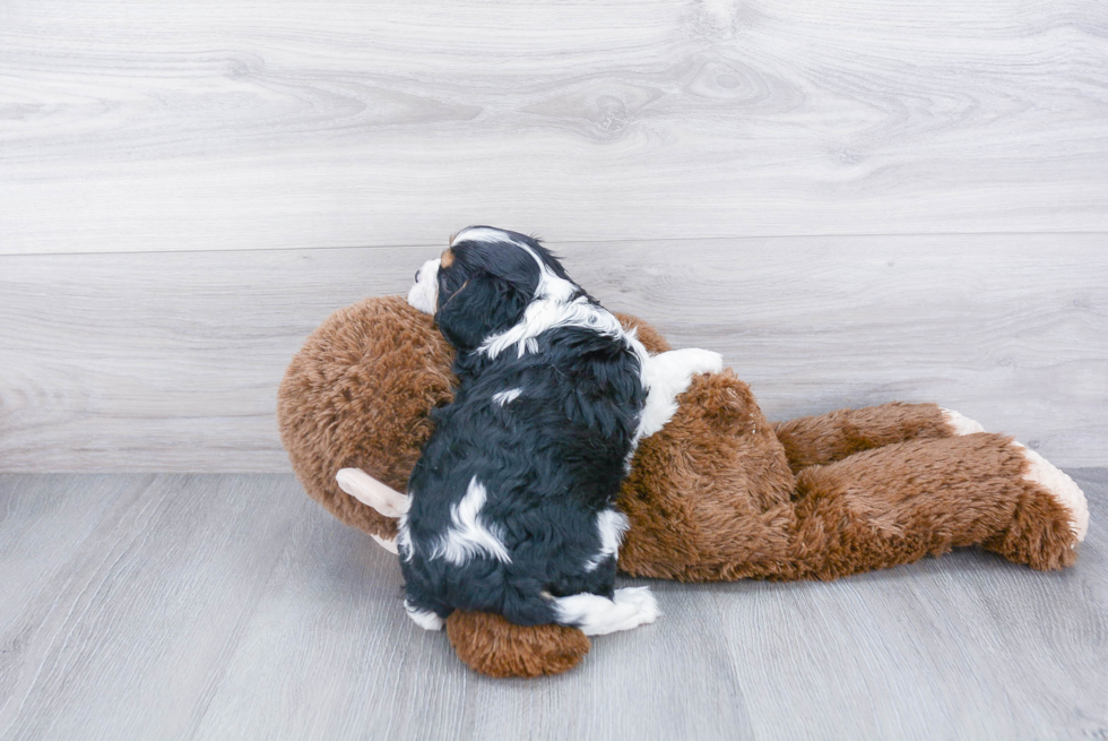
<question>What is the depth value of the brown plush toy near (685, 477) (cm)? Roughly is fine.</question>
<answer>69 centimeters</answer>
<question>Tell which is farther away: the black and white puppy near (529, 444) or point (450, 91).</question>
<answer>point (450, 91)</answer>
<question>What's the distance from my viewpoint to point (933, 53) (cm)? Roughly is fine.</question>
<answer>74 centimeters</answer>
<question>Point (310, 225) is how far from the camera (cm)? Roughly is fine.</question>
<answer>79 centimeters</answer>
<question>Find the depth of point (940, 55). (Unit: cm) Roughly is fine.</question>
<answer>74 centimeters</answer>
<question>I need the actual distance from the black and white puppy near (529, 444) to the brown plush toy near (685, 477), not the on-screen one. (Unit: cm) Roughly is fine.</question>
<answer>13 centimeters</answer>
